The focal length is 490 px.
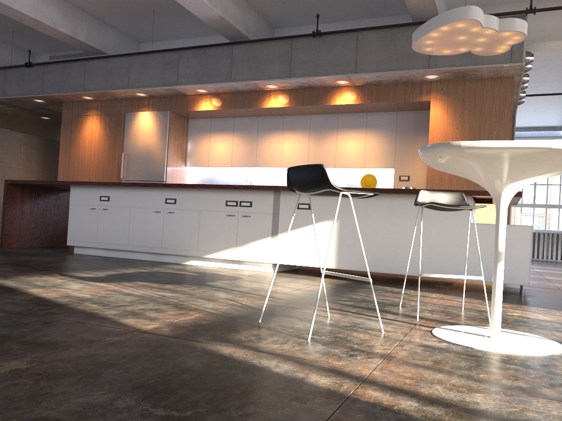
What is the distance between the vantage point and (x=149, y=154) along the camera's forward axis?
28.2 ft

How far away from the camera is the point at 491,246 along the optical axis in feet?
15.0

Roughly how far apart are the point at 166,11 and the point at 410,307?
6.86 meters

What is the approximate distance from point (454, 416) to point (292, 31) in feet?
26.1

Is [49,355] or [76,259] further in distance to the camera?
[76,259]

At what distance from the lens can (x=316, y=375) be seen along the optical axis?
5.56 ft

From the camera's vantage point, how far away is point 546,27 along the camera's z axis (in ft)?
22.6

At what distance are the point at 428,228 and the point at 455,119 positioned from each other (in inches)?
103

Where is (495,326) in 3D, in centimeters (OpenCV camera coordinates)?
(99, 54, 247)

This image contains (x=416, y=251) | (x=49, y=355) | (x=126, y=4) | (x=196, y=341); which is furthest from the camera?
(x=126, y=4)

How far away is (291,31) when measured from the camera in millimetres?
8353

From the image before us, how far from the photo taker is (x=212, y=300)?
127 inches

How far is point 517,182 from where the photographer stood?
238 cm

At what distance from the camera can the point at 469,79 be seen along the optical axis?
6.71 metres

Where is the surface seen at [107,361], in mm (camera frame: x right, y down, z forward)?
(-685, 495, 1713)

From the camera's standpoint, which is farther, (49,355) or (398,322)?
(398,322)

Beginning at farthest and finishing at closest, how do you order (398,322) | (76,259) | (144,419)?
(76,259)
(398,322)
(144,419)

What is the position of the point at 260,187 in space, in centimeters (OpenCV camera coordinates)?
(-46, -37, 536)

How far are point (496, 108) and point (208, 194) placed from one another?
4.01 metres

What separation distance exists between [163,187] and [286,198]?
1.60 meters

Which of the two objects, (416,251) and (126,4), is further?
(126,4)

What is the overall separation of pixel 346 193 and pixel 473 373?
1007 millimetres

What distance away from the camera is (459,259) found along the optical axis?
4671 millimetres
